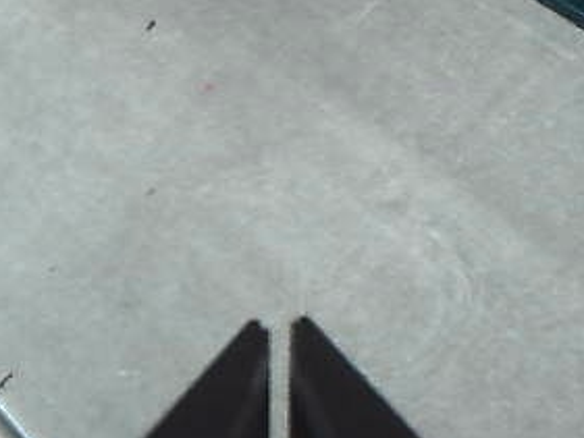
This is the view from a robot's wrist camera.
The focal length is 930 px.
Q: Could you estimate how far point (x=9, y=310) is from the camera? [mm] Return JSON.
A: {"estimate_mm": 381}
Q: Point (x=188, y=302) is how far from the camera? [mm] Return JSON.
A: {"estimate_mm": 363}
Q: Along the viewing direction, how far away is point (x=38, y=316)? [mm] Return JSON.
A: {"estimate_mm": 378}
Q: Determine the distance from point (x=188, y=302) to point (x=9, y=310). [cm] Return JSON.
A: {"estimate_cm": 7.6}
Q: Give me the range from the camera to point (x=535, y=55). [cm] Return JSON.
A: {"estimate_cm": 35.9}
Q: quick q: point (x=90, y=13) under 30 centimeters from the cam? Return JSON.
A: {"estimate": false}
